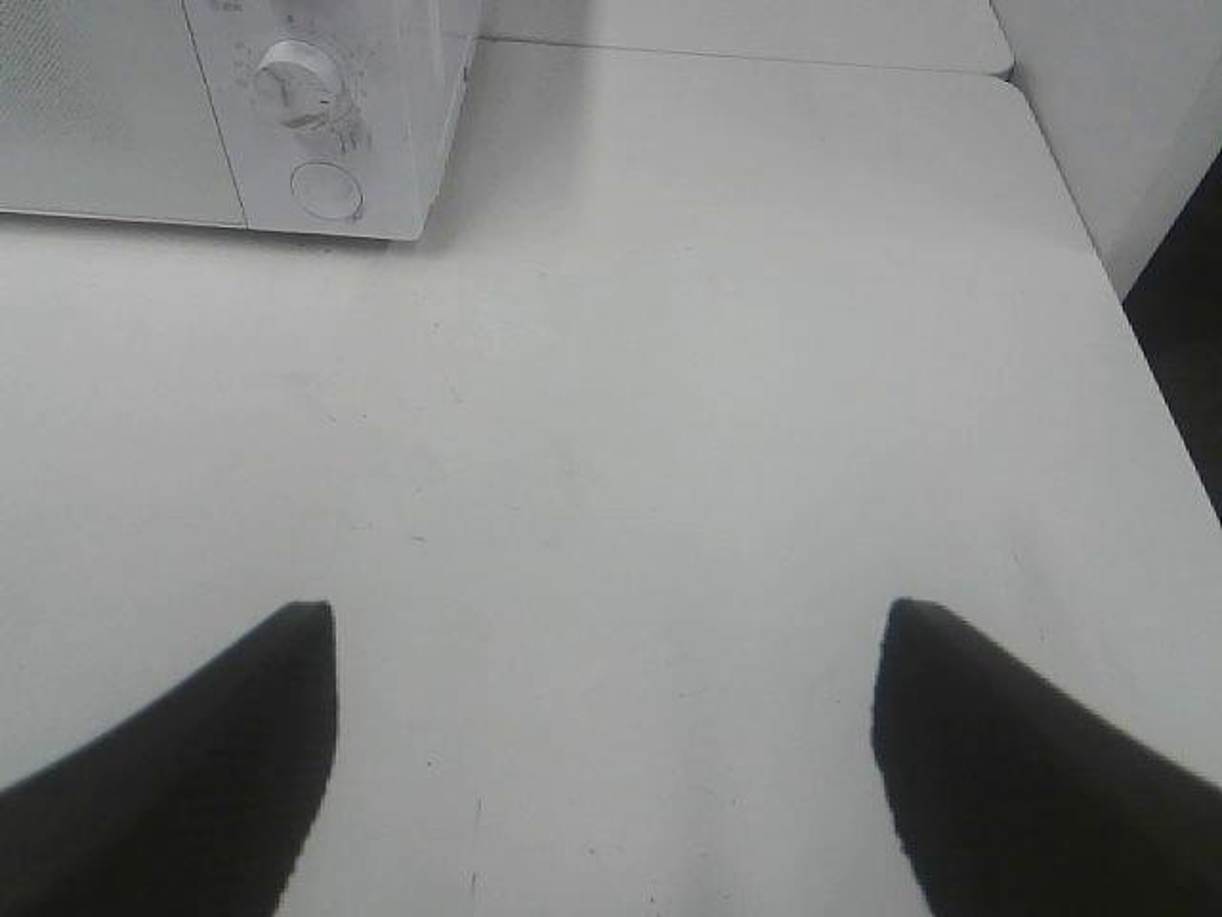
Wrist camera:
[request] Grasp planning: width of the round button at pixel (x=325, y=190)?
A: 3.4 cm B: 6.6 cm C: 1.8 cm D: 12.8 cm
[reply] A
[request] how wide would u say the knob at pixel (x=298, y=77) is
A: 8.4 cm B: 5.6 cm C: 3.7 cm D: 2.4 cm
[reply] C
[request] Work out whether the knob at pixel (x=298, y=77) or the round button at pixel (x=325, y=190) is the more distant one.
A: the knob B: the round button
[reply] B
